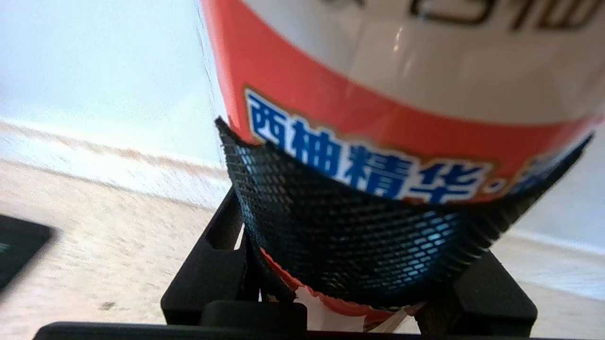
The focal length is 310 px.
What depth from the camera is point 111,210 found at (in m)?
0.27

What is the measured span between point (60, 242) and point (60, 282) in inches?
1.39

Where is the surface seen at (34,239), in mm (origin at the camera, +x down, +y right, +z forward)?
(53, -216, 243)

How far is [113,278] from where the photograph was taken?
9.02 inches

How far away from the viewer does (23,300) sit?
21.3 centimetres

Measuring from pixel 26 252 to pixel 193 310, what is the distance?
253mm

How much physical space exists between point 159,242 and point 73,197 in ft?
0.33

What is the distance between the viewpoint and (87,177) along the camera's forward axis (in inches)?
11.53

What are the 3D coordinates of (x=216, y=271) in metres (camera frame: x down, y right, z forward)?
(0.026, -0.023, 0.081)

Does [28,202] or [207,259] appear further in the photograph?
[28,202]

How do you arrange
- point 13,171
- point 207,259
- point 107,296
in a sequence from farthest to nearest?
point 13,171
point 107,296
point 207,259

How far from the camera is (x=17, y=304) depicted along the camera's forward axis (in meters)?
0.21

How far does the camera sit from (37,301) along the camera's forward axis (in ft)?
0.70

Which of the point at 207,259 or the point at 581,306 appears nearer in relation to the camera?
the point at 207,259

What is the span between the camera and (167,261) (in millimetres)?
243

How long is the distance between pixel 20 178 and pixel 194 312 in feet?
1.06

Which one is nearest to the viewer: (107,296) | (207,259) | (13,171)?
(207,259)

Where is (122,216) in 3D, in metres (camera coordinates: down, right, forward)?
(0.037, -0.160, 0.268)

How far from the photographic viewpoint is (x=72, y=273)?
9.01 inches

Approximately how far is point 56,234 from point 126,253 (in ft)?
0.20

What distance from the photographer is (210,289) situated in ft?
0.25

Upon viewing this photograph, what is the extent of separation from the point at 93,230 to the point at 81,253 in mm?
22
